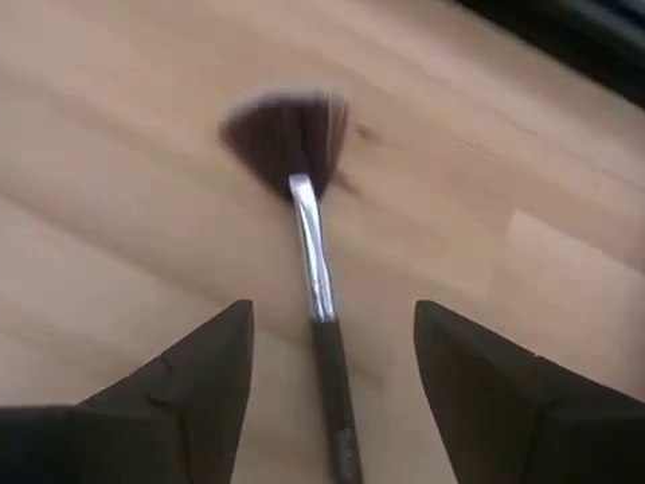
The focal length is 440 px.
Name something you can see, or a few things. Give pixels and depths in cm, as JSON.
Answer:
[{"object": "fan brush", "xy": [301, 202], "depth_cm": 12.6}]

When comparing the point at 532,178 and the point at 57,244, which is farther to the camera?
the point at 532,178

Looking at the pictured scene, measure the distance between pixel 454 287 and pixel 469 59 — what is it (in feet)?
0.261

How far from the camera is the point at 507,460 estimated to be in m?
0.071

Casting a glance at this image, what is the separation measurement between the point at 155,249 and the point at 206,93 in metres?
0.049

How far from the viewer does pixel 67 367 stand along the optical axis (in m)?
0.104

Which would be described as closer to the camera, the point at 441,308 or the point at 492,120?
the point at 441,308

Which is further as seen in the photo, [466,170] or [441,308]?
[466,170]

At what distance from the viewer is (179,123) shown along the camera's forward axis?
0.123 meters

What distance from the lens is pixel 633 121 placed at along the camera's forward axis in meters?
0.166

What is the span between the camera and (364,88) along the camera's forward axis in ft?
0.464

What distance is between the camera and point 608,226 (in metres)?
0.155

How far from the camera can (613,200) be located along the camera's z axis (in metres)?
0.158

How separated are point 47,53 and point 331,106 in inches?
3.26

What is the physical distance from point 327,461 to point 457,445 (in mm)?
42

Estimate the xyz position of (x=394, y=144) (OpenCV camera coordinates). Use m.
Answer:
(0.023, -0.031, 0.140)

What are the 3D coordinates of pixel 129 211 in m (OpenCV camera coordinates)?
(-0.052, -0.008, 0.115)

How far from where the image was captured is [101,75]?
120mm
